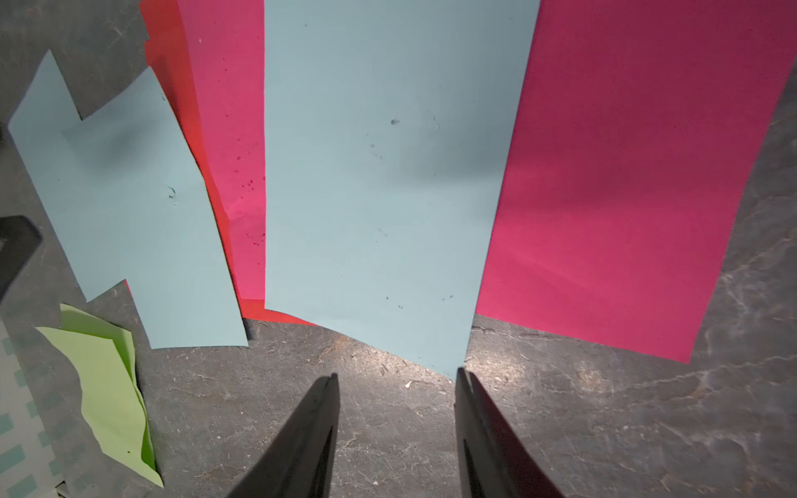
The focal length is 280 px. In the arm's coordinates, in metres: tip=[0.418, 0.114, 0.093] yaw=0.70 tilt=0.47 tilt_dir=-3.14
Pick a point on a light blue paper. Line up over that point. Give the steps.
Light blue paper: pixel (394, 81)
Spot straight below the gripper: (440, 310)
Offset right in the picture ≈ -0.029 m
Offset up in the picture ≈ 0.120 m
Picture right, in the arm's axes = (cos(yaw), sin(yaw)) = (cos(0.70), sin(0.70)) = (0.765, 0.644)
Picture up, in the arm's axes = (-sin(yaw), cos(yaw)) = (-0.644, 0.765)
Move = offset right · picture right + offset up · picture up = -0.029 · (0.765, 0.644) + 0.120 · (-0.644, 0.765) = (-0.099, 0.073) m
New position = tip + move = (0.418, 0.114) + (-0.099, 0.073) = (0.319, 0.187) m
Length of the move = √((-0.099)² + 0.073²) = 0.123 m
Lined up before moving (within 0.02 m)? 0.123 ≥ 0.02, so no
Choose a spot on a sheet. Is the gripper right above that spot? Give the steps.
Sheet: pixel (654, 85)
Spot straight below the gripper: (440, 310)
Offset right in the picture ≈ 0.086 m
Offset up in the picture ≈ 0.105 m
Picture right, in the arm's axes = (cos(yaw), sin(yaw)) = (cos(0.70), sin(0.70)) = (0.765, 0.644)
Picture up, in the arm's axes = (-sin(yaw), cos(yaw)) = (-0.644, 0.765)
Move = offset right · picture right + offset up · picture up = 0.086 · (0.765, 0.644) + 0.105 · (-0.644, 0.765) = (-0.002, 0.136) m
New position = tip + move = (0.418, 0.114) + (-0.002, 0.136) = (0.416, 0.250) m
Length of the move = √((-0.002)² + 0.136²) = 0.136 m
Lined up (within 0.02 m)? 0.136 ≥ 0.02, so no
